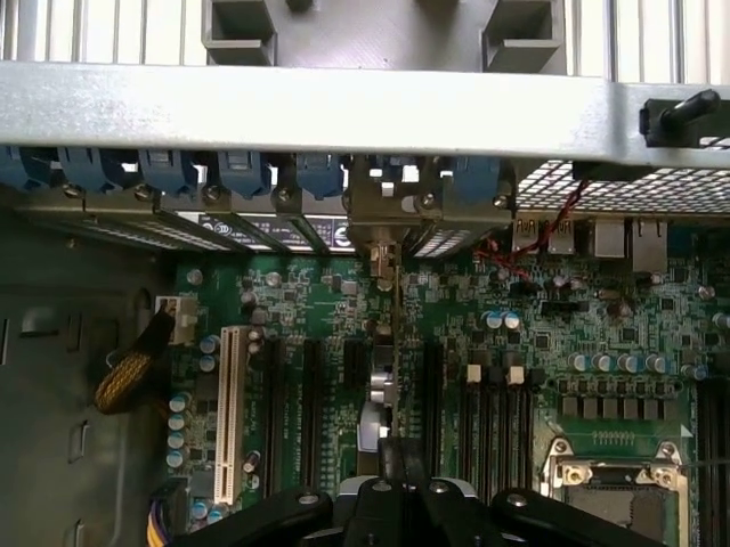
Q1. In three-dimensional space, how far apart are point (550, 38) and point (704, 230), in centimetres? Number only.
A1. 12.7

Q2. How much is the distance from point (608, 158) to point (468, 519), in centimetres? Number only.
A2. 7.7

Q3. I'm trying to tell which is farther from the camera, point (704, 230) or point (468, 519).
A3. point (704, 230)

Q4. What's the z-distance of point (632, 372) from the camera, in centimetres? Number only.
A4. 22.4

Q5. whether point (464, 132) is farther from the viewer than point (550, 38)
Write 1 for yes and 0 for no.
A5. 0

